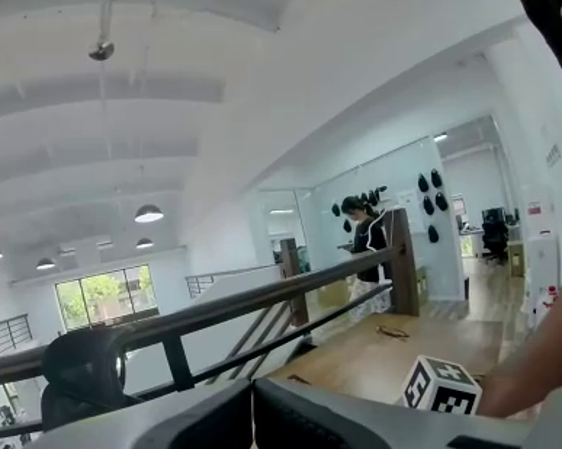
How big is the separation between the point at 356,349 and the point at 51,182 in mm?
5367

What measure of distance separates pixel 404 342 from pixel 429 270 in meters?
2.968

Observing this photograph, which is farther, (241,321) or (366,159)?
(366,159)

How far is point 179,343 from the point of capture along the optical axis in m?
0.565

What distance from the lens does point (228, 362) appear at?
637 millimetres

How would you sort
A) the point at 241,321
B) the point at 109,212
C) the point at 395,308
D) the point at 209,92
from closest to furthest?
the point at 395,308 < the point at 241,321 < the point at 209,92 < the point at 109,212

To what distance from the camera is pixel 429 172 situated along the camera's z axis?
294.8cm

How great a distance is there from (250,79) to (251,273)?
246.4cm

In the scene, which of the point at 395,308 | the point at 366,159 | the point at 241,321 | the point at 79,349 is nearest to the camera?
the point at 79,349

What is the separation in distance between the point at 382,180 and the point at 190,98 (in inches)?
124.58

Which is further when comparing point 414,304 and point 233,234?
point 233,234

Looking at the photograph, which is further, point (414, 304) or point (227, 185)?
point (227, 185)

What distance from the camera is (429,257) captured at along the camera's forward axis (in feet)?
9.902

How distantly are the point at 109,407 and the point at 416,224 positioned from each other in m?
3.770

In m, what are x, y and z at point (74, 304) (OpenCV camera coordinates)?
(-5.067, 1.743, 3.749)

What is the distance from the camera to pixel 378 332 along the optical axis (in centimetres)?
79.1

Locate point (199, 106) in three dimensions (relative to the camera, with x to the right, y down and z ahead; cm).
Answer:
(-123.2, -193.9, 329.7)

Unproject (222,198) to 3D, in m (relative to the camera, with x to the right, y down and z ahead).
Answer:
(-0.982, -0.468, 3.721)

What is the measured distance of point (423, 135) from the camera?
2.900m

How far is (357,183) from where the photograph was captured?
12.785ft

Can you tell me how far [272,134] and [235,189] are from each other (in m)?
1.114

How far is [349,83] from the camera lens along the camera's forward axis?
5.575ft

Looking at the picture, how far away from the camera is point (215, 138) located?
3.647 m
